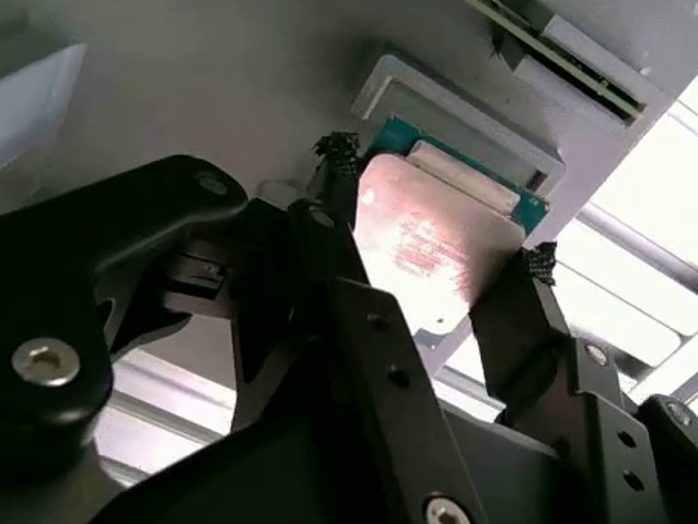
- Checking: how far is point column 695, row 451 from point column 329, row 43?
[A] 0.124 metres
[B] 0.248 metres
[C] 0.493 metres
- A
- How far from the camera would you say point column 695, row 451 is?
[A] 0.056 metres
[B] 0.098 metres
- B
- Seen from the camera, which is farther off, point column 94, row 158 or point column 389, row 469?
[A] point column 94, row 158
[B] point column 389, row 469
- A
- Need depth of point column 239, row 448 from the camera.
[A] 0.037 metres
[B] 0.130 metres
[C] 0.069 metres
- C
- From this vantage point, how far off is point column 306, row 54?
[A] 0.345 metres
[B] 0.235 metres
[C] 0.160 metres
[D] 0.506 metres
- C
